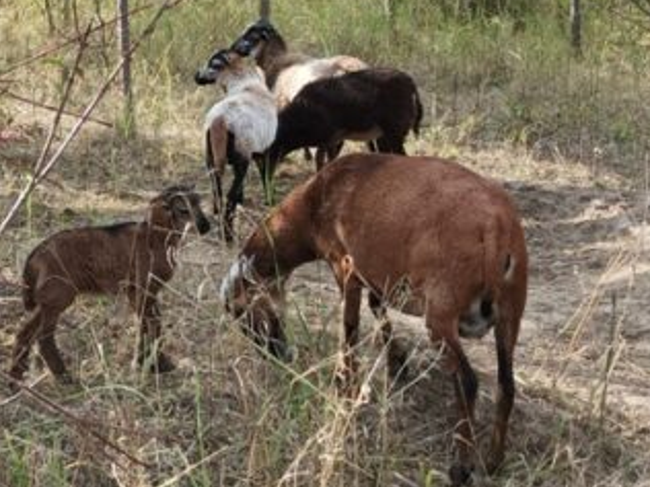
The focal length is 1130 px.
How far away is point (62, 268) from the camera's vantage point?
15.0ft

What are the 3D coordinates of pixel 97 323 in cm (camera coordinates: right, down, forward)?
(-107, 38, 531)

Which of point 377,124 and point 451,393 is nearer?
point 451,393

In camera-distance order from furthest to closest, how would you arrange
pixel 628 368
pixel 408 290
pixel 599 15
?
1. pixel 599 15
2. pixel 628 368
3. pixel 408 290

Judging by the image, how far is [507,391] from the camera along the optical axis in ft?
14.6

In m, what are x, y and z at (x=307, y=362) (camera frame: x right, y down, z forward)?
(-0.09, 0.50, 4.92)

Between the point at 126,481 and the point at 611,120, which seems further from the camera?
the point at 611,120

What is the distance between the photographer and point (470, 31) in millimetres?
12596

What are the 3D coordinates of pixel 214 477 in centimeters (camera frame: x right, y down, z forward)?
(-40, 82, 410)

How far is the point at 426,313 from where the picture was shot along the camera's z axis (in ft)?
14.6

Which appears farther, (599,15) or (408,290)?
(599,15)

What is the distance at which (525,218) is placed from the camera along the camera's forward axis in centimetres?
776

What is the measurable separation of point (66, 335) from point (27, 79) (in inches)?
190

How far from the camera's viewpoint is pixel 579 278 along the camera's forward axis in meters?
6.71

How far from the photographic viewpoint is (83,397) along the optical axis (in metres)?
4.49

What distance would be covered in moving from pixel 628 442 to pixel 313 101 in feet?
12.0

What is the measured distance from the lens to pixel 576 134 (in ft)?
32.5

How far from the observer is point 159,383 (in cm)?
457

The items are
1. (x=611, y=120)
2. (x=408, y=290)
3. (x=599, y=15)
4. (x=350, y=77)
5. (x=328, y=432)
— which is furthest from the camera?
(x=599, y=15)

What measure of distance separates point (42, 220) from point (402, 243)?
9.07 feet

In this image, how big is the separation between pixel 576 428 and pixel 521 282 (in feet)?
2.25

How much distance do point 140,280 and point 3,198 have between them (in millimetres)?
2307

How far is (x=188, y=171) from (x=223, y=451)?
14.4 feet
